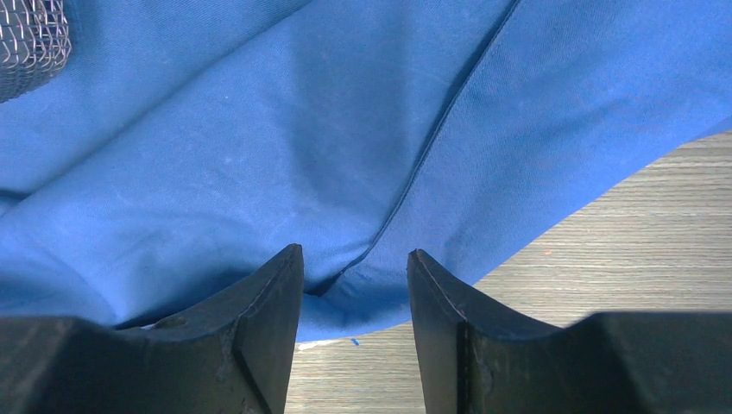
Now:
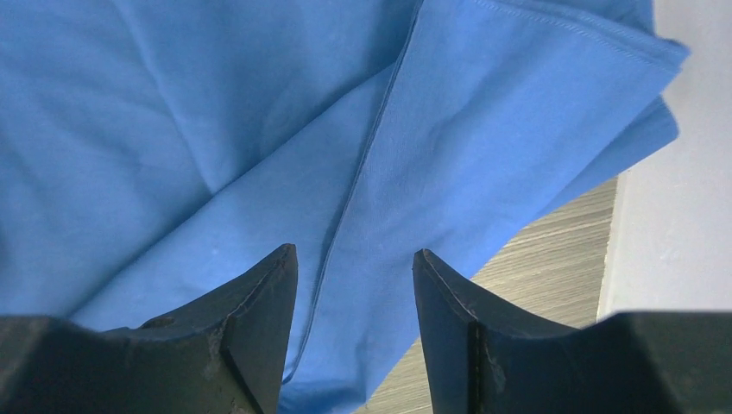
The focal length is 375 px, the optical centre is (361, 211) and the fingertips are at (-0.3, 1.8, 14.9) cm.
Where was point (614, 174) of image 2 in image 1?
out of view
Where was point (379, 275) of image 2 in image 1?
[505, 148]
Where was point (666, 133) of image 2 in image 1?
out of view
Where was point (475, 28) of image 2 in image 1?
out of view
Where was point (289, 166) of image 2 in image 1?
out of view
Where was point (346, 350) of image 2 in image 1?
[436, 240]
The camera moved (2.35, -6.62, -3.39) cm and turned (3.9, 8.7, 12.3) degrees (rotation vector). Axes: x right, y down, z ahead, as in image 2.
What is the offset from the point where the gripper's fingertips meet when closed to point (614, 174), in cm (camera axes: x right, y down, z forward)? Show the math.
Match in image 1: out of view, so can't triangulate
Depth: about 23.2 cm
Right of the camera = (x - centre x) * depth / focal length = (614 - 361) * 23.2 / 375 = 15.7 cm
Down from the camera = (y - centre y) * depth / focal length = (174 - 211) * 23.2 / 375 = -2.3 cm
From the fingertips = (right, down, depth) - fingertips = (15.7, -2.3, 23.2) - (-0.3, 1.8, 14.9) = (16.0, -4.1, 8.3) cm
Between the fingers? no
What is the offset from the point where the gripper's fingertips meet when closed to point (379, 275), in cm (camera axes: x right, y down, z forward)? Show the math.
Match in image 1: (505, 148)
Lens distortion: small
Corrected for the turn = (505, 148) rotated by (-3.9, -8.7, -12.3) degrees = (429, 154)
Shift in y = 154 - 275 = -121 px
Pixels from centre = 154 - 211 = -57 px
Depth = (focal length * move down - pixels from centre * move ahead) / shift = (375 * (-6.62) - (-57) * (-3.39)) / (-121) = (-2482.5 - 193.23) / (-121) = -2675.73 / (-121) = 22.1 cm
Right of the camera = (x - centre x) * depth / focal length = (379 - 361) * 22.1 / 375 = 1.1 cm
Down from the camera = (y - centre y) * depth / focal length = (275 - 211) * 22.1 / 375 = 3.8 cm
From the fingertips = (right, down, depth) - fingertips = (1.1, 3.8, 22.1) - (-0.3, 1.8, 14.9) = (1.4, 2.0, 7.2) cm
Between the fingers? no
